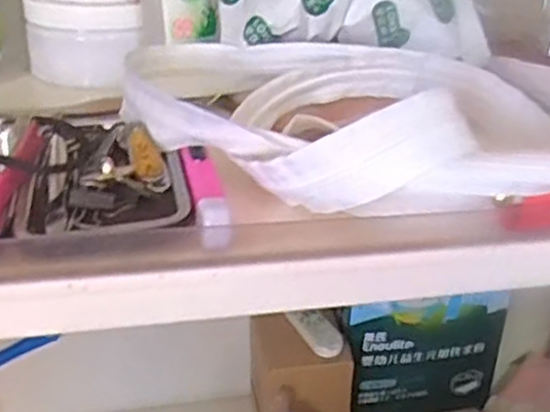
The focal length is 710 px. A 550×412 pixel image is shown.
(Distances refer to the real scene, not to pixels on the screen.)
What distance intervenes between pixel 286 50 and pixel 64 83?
0.483ft

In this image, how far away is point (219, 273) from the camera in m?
0.247

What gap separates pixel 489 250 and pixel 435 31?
168mm

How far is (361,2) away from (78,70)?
170 millimetres

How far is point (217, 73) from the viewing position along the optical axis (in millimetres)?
372

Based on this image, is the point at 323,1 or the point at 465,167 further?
the point at 323,1

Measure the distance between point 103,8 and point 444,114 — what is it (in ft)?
0.758

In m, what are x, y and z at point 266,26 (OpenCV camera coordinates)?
(-0.004, -0.094, 0.369)

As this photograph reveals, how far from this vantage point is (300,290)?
0.827 ft

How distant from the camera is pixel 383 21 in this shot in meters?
0.382

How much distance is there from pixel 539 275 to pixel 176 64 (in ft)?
0.680

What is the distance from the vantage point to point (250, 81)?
1.218ft

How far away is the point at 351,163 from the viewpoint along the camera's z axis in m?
0.254

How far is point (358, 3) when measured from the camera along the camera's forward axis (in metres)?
0.375

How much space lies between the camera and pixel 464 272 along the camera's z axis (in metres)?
0.261

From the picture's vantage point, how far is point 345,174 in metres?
0.256

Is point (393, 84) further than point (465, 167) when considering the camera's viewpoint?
Yes

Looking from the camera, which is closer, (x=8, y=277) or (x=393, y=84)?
(x=8, y=277)

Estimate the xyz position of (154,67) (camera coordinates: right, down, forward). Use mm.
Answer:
(-60, -70, 362)

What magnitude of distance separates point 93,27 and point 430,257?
254 mm

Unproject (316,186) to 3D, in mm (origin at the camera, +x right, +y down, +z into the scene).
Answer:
(15, -7, 262)
